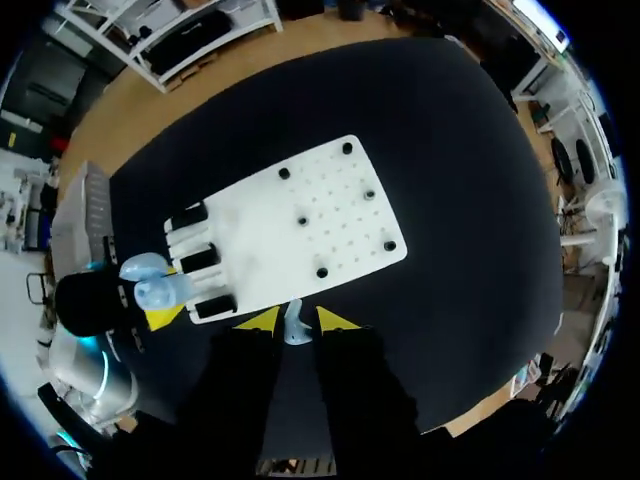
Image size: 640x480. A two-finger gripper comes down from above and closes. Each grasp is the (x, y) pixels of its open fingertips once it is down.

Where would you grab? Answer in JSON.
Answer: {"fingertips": [[191, 203], [197, 232]]}

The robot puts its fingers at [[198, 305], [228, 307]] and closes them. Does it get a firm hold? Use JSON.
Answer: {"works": false, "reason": "finger_hits_object"}

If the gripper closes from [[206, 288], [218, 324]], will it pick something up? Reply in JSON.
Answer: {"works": true}

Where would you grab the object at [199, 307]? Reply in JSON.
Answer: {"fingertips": [[214, 288], [224, 320]]}

